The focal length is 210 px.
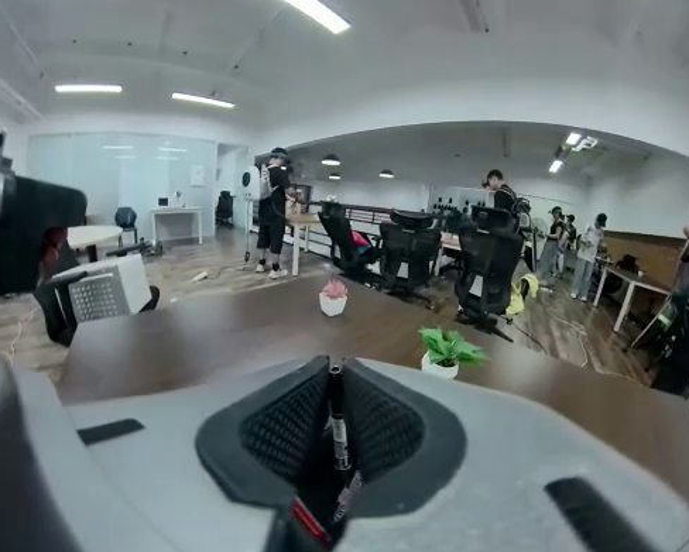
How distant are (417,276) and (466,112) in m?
2.010

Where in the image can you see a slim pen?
(336, 428)

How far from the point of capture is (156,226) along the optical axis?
363.0 cm

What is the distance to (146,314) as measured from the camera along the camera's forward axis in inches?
15.94

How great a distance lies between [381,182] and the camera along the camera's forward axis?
5078 millimetres

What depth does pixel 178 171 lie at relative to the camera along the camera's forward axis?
377.6cm

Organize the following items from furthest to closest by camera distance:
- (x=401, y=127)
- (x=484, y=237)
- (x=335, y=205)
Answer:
(x=401, y=127)
(x=335, y=205)
(x=484, y=237)

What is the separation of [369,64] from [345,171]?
2923 mm

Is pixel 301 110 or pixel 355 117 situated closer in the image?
pixel 355 117

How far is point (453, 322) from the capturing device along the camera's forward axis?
1.846ft

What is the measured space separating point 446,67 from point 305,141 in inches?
111.19

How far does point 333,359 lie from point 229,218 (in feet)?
23.219

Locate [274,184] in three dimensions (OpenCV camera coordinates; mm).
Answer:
(-824, -1075, 2281)

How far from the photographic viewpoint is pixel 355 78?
8.455ft

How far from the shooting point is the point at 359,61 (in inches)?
94.91

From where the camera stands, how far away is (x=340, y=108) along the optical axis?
2.935 metres

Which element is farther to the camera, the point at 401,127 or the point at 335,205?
the point at 401,127

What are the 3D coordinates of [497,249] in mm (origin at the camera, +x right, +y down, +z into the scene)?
(1061, -165, 1293)
